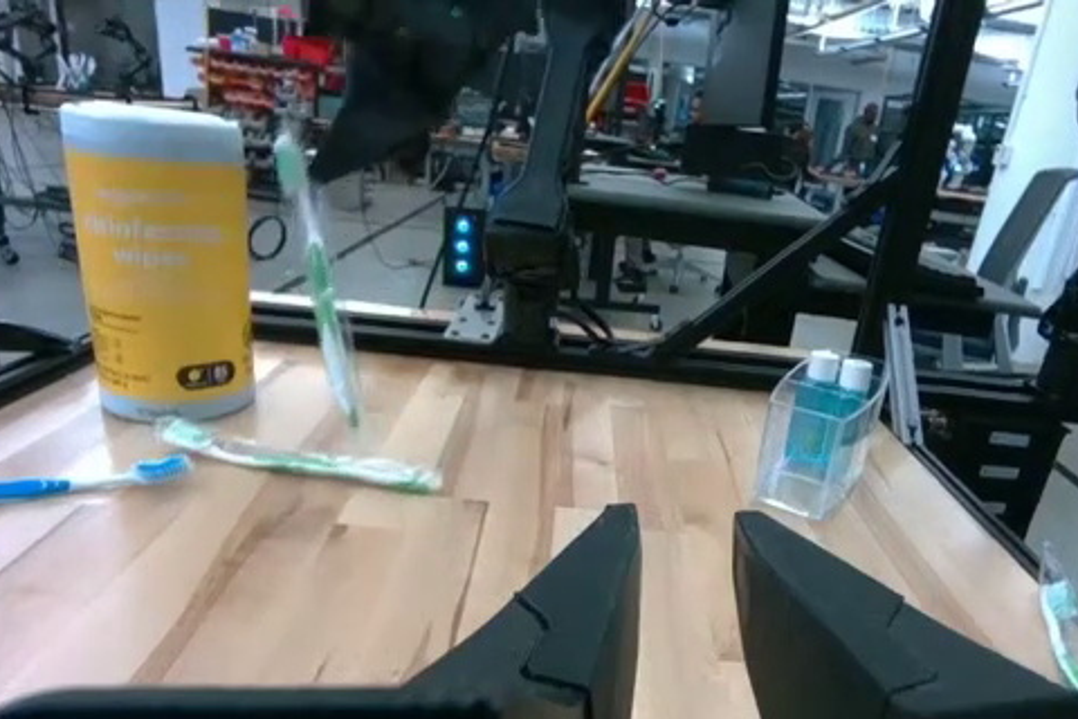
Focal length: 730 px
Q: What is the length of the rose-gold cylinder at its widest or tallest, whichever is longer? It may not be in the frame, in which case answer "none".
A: none
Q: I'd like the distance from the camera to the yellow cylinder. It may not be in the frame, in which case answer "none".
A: roughly 17.0 in
